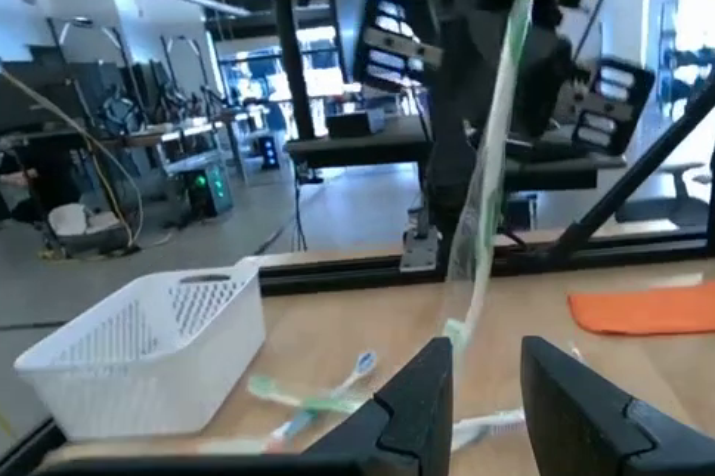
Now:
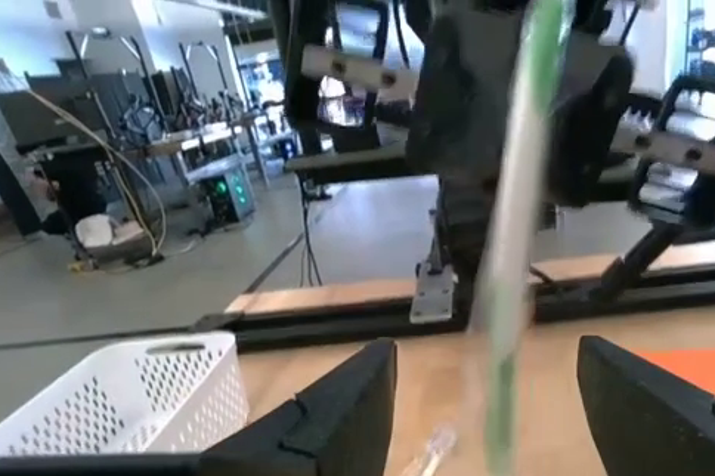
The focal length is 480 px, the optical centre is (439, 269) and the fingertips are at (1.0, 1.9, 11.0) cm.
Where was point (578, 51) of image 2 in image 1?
[535, 35]
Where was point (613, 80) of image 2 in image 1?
[559, 56]
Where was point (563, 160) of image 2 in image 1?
[527, 106]
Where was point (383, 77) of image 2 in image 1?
[416, 50]
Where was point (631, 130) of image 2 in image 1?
[571, 89]
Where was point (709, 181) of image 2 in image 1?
[620, 125]
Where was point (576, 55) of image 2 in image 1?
[534, 37]
